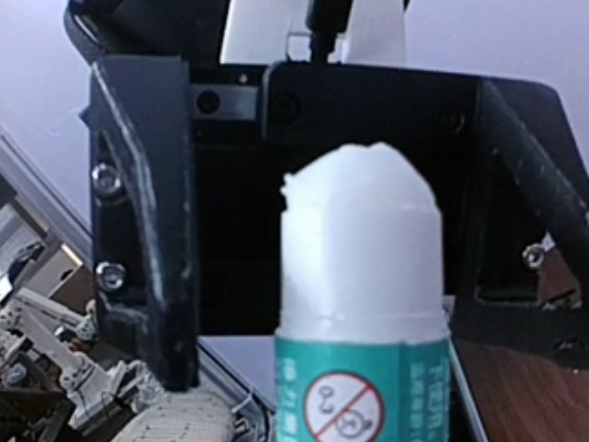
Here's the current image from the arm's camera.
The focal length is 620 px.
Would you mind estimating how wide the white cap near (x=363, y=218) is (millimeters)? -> ~19 millimeters
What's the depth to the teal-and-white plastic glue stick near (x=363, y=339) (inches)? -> ~2.7 inches
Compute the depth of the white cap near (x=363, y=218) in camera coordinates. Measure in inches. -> ~2.8 inches
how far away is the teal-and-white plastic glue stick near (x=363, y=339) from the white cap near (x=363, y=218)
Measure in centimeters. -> ~1.4 centimeters
